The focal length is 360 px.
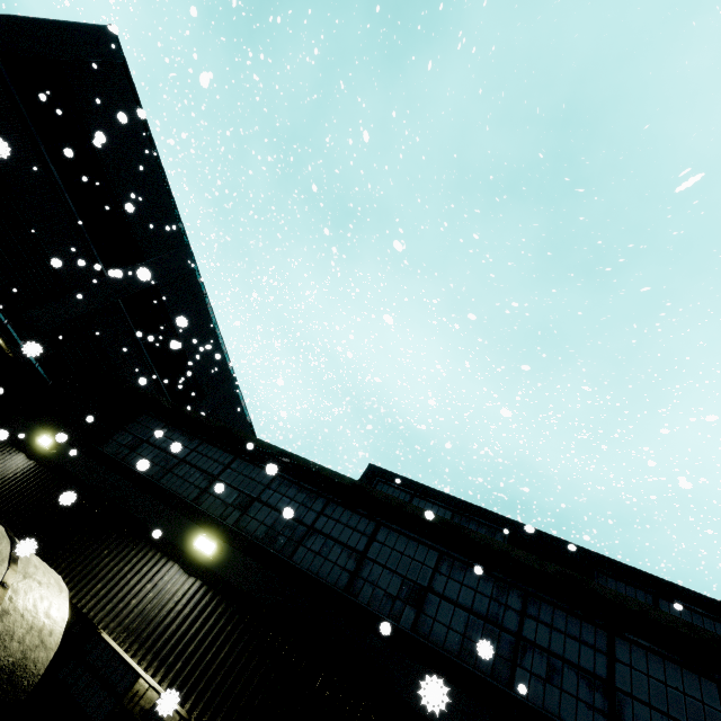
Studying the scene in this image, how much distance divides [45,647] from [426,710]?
473cm

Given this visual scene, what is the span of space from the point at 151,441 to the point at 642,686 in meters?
10.6

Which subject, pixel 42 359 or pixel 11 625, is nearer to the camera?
pixel 11 625

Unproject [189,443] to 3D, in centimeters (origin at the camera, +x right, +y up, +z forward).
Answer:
(-440, -213, 929)

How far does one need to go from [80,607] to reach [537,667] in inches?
291

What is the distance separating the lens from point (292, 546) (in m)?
6.88

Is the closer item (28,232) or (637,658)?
(637,658)

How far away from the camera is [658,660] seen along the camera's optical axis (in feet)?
16.8

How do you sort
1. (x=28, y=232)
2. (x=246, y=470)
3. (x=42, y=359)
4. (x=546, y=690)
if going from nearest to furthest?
(x=546, y=690), (x=246, y=470), (x=28, y=232), (x=42, y=359)

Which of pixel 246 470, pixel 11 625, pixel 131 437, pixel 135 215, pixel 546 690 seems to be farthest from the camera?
pixel 135 215

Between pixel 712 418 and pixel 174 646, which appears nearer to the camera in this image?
pixel 712 418

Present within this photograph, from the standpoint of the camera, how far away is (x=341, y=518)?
7.27 meters

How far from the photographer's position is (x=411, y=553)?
660cm

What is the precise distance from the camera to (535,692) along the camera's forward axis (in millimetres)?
4957

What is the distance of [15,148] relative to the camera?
462 inches

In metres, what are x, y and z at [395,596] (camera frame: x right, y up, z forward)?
(0.60, -3.96, 6.05)

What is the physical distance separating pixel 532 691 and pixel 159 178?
20.1m

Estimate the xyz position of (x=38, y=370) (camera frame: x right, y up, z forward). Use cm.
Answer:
(-1112, -33, 1246)

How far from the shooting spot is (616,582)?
340 inches

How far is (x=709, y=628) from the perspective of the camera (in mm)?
7797

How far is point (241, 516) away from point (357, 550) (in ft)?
8.36

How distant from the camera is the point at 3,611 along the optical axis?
3.70 meters

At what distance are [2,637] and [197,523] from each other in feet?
11.7
